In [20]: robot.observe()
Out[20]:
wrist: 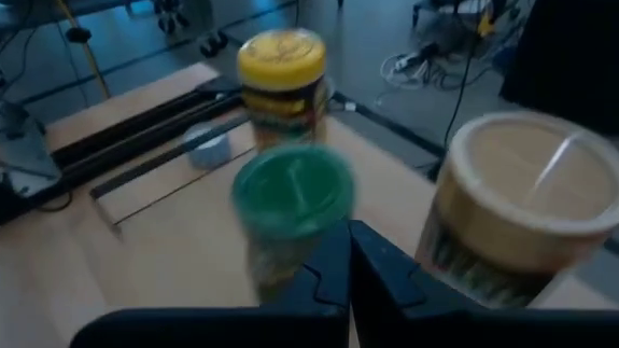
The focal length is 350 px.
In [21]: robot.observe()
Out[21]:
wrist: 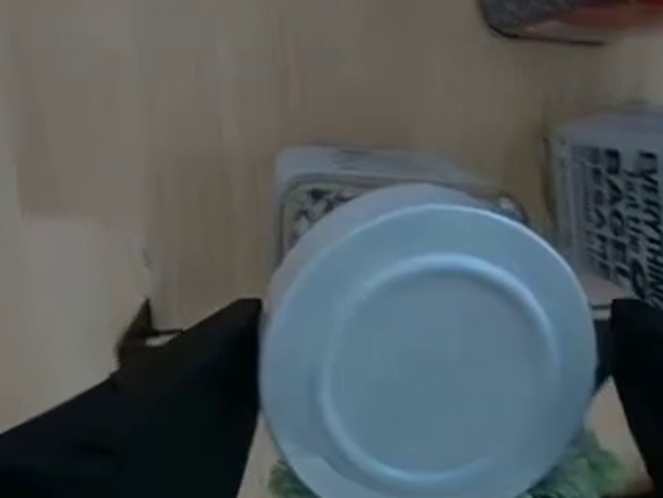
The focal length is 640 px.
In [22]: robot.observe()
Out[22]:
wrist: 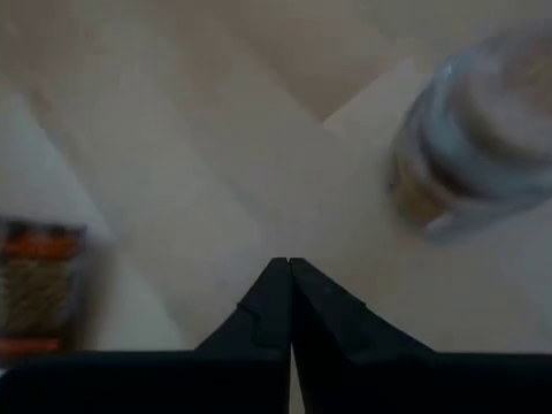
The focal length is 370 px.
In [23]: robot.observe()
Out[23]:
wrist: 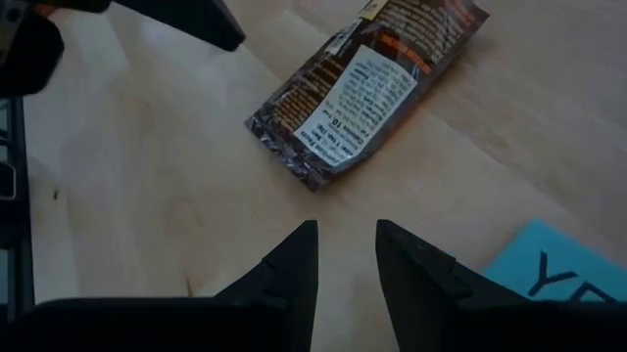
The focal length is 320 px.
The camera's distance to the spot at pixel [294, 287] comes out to 6.1 centimeters.
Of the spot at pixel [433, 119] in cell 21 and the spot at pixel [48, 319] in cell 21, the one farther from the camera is the spot at pixel [48, 319] in cell 21.
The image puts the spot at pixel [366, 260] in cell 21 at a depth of 8.3 centimeters.
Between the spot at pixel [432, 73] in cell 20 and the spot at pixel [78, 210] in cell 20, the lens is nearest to the spot at pixel [78, 210] in cell 20.
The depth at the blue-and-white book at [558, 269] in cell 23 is 10.6 centimeters.
